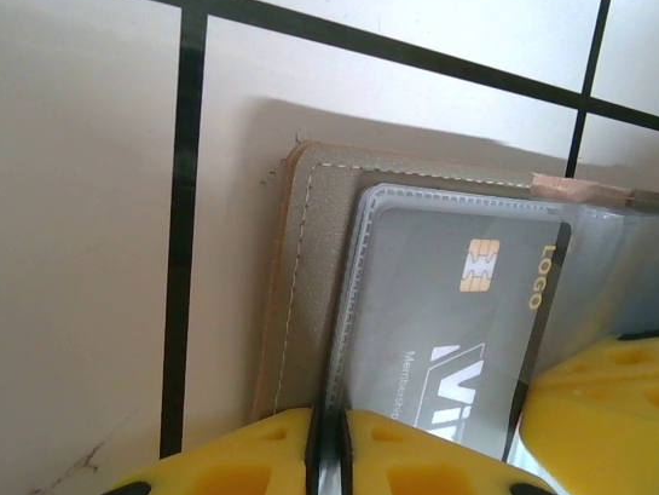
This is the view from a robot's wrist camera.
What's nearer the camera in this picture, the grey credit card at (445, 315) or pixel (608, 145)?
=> The grey credit card at (445, 315), it seems.
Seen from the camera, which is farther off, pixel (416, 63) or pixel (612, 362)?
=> Pixel (612, 362), I'd say.
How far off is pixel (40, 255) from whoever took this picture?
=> Pixel (40, 255) sits about 68 mm away.
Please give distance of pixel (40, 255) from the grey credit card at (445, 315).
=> Roughly 73 mm.
